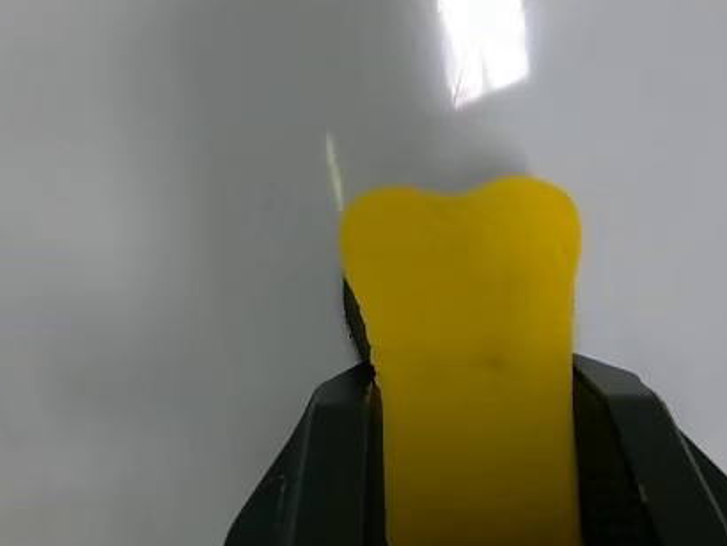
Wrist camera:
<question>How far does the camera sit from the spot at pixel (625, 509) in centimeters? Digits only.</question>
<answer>6.7</answer>
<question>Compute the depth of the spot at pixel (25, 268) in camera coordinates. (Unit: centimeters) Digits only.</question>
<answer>10.8</answer>
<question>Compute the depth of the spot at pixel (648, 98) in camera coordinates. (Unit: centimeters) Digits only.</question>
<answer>10.5</answer>
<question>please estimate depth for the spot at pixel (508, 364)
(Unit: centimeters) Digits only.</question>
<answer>8.3</answer>
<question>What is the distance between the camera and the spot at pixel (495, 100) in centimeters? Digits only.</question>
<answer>10.7</answer>
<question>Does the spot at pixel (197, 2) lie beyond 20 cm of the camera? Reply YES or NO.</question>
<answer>NO</answer>
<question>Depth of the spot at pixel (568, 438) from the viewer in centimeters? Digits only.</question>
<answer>8.1</answer>
